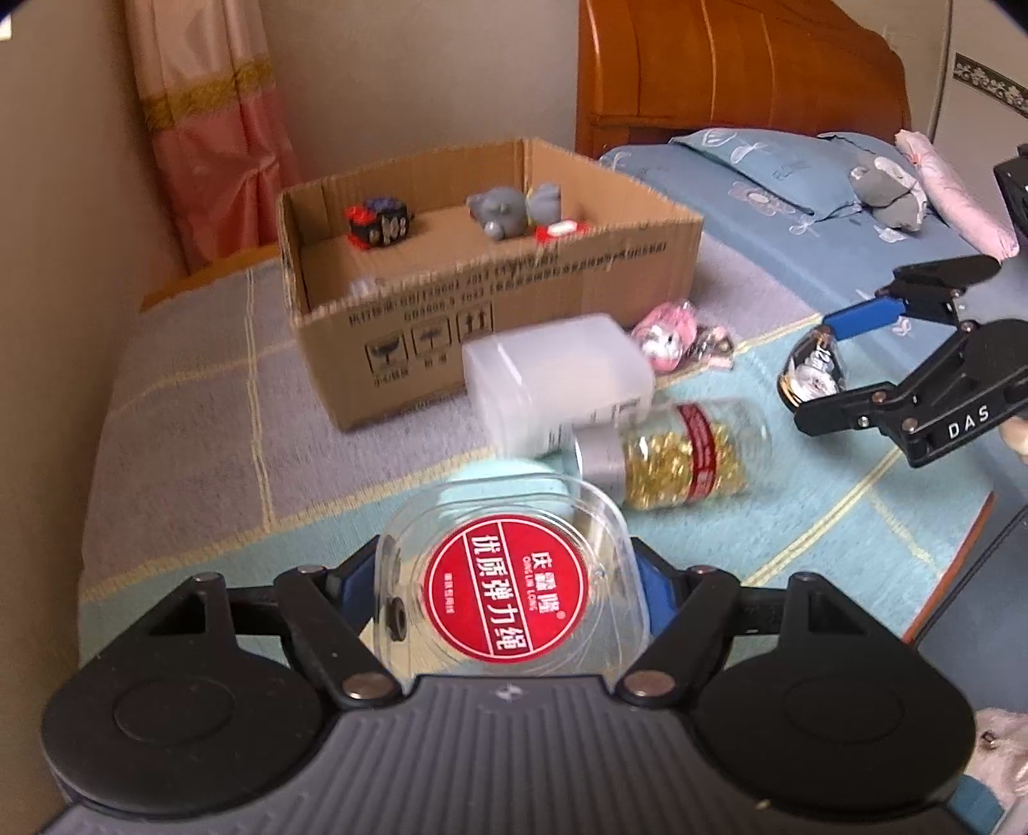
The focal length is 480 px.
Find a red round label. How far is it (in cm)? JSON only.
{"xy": [505, 589], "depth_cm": 11.0}
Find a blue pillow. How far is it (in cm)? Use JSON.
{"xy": [804, 172], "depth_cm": 76.9}
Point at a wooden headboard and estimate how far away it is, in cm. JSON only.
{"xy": [662, 68], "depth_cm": 85.0}
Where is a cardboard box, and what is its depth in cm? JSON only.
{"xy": [383, 354], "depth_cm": 22.9}
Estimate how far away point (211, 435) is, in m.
0.254
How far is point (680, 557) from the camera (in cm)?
20.2
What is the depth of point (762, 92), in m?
0.962
